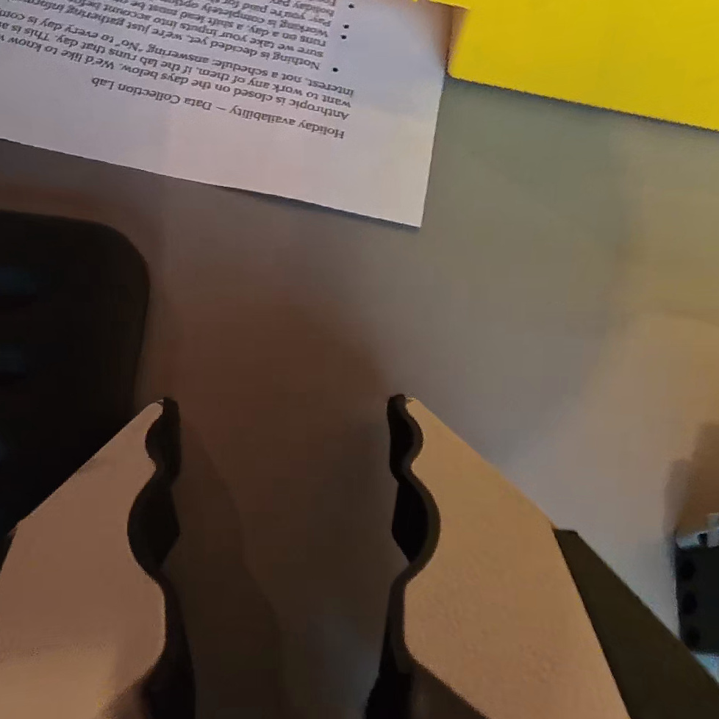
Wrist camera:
Query: Tell me how much more distant the surface at (659, 24) is than the surface at (580, 605). A rough figure will do.
Result: 0.12 m
Query: How far off is the surface at (40, 285) from the surface at (327, 265)? A rough figure will do.
Result: 0.08 m
Query: Can you tell how far the surface at (501, 626) is from the camera? A rough figure will do.
Result: 0.07 m
Query: If I drew a straight line from the surface at (148, 312) to the surface at (516, 598), how long would it be? A rough figure will do.
Result: 0.12 m
Query: Camera-wise, the surface at (516, 598) or the surface at (148, 312), which is closer?
Result: the surface at (516, 598)
Query: Can you estimate how far the surface at (659, 24) is from the surface at (501, 626)? A rough figure will do.
Result: 0.19 m
